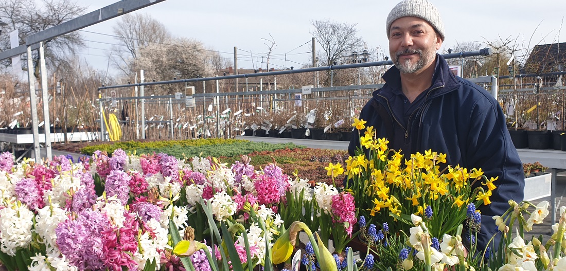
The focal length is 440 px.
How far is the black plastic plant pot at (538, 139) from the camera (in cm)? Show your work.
Edge pixels: (528, 139), (550, 139)
True size ≈ 31.8 cm
Size in pixels = 550 - 528 = 22 px
Distance = focal length × true size / size in pixels = 440 × 31.8 / 22 = 636.0 cm
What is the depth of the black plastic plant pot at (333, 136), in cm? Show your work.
Edge pixels: (323, 134), (341, 134)
True size ≈ 34.4 cm
Size in pixels = 341 - 323 = 18 px
Distance = focal length × true size / size in pixels = 440 × 34.4 / 18 = 840.9 cm
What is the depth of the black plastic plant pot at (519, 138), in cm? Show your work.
Edge pixels: (518, 129), (518, 148)
True size ≈ 28.8 cm
Size in pixels = 148 - 129 = 19 px
Distance = focal length × true size / size in pixels = 440 × 28.8 / 19 = 666.9 cm
